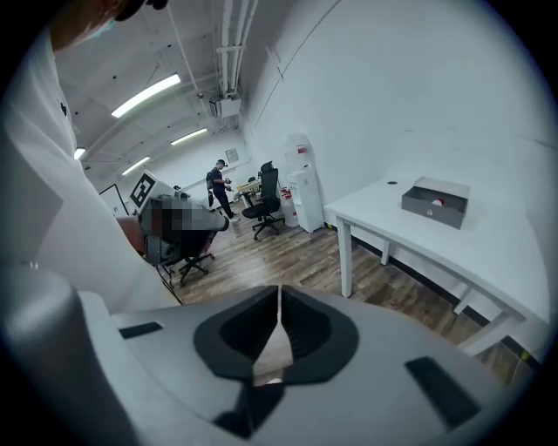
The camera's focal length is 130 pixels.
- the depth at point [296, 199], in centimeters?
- 146.3 centimeters
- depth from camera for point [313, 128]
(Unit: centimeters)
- 107.2 centimeters
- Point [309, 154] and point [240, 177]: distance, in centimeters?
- 317.7 centimeters
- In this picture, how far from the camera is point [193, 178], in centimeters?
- 363.5 centimeters
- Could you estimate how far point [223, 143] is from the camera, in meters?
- 3.594 meters
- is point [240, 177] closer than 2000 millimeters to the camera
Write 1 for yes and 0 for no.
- 0
